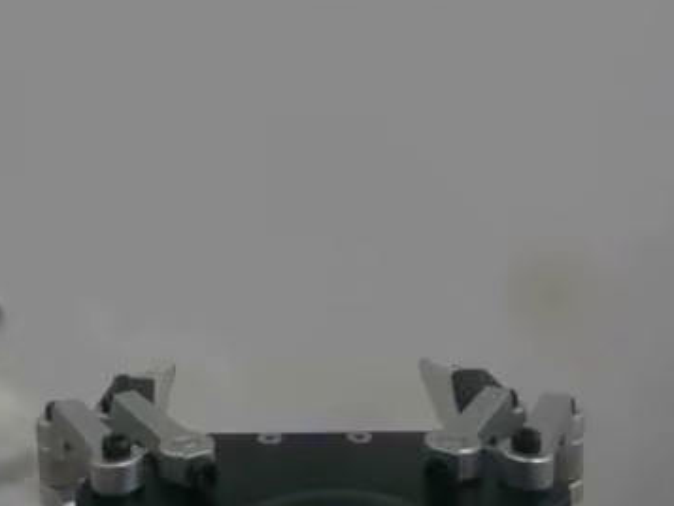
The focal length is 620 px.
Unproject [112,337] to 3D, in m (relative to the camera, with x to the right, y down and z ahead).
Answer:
(-0.228, 0.085, 0.613)

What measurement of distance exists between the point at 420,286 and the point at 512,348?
0.103 meters

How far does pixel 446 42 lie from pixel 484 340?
0.961 feet

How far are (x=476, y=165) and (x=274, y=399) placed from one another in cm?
30.0

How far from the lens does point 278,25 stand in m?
0.630

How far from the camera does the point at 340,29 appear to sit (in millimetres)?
628

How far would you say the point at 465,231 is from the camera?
613 mm

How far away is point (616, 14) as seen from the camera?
24.58 inches

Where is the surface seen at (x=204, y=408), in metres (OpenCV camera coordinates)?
(-0.131, 0.153, 0.605)

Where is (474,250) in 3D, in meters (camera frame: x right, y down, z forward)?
(0.129, -0.003, 0.612)

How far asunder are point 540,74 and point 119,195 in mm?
437

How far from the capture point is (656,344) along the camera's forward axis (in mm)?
608

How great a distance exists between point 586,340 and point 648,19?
1.033ft

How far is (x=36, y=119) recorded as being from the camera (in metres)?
0.625

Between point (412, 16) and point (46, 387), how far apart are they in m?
0.524

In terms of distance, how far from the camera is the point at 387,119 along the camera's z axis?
62.4 cm

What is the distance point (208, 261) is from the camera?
0.618 metres

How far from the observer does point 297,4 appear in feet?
2.063
